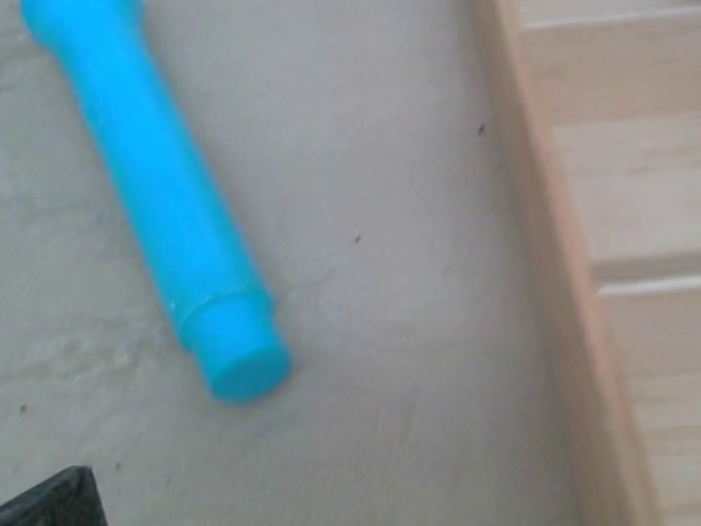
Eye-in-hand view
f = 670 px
Not the pixel distance, the real one: how far is the point at (436, 263) from the point at (69, 325)? ~12.7 centimetres
Where in the image do you see a light blue cylinder, and how far from the camera (in centimeters)? (154, 180), 23.2 centimetres
